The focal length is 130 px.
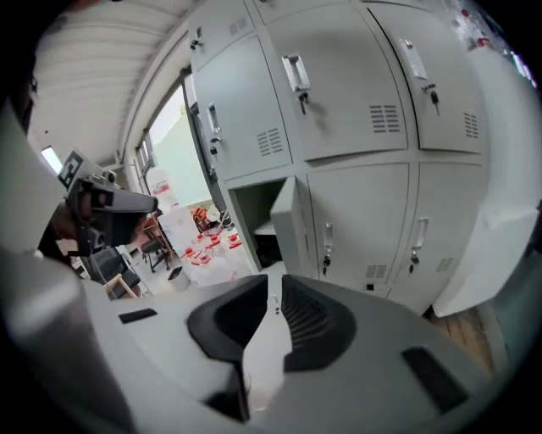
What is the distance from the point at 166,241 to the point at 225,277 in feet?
5.698

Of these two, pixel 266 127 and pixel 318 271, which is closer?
pixel 266 127

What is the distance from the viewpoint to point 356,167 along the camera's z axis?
10.54 inches

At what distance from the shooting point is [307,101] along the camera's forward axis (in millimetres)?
236

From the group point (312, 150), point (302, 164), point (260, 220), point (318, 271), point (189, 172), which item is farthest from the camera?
point (189, 172)

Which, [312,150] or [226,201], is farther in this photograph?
[226,201]

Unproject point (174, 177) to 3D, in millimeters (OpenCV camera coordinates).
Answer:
(-1778, -633, 1886)

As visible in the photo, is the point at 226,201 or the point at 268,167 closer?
the point at 268,167

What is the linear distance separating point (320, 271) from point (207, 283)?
0.840 metres

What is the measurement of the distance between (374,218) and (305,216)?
0.198 metres

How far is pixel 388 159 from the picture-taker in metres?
0.227

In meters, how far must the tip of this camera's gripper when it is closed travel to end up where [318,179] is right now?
0.282

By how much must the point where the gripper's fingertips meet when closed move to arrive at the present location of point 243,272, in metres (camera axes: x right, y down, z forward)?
(-0.244, 0.431, 0.866)

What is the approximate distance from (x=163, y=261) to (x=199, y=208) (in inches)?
60.18

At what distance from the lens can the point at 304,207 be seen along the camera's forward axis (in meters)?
0.366

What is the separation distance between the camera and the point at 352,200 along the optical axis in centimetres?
30.4

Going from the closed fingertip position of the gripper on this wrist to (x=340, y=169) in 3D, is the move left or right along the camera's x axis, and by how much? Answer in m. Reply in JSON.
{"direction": "right", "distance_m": 0.169}

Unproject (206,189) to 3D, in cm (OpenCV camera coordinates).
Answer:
(-95.5, -33.4, 165.5)

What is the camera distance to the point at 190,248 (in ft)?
3.410

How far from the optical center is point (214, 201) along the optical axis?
5.046 feet

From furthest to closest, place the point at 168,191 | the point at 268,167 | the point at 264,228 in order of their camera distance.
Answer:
the point at 168,191 → the point at 264,228 → the point at 268,167

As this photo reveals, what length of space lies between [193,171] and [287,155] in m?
1.821

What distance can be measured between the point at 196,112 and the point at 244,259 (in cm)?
171.0

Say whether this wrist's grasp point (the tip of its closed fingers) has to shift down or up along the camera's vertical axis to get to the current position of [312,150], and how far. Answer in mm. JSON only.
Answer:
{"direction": "up", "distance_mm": 205}

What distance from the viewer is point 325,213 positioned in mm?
348

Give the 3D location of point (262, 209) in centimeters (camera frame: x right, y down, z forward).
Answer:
(-6.0, -1.8, 67.0)

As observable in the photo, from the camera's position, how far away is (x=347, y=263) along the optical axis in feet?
1.267
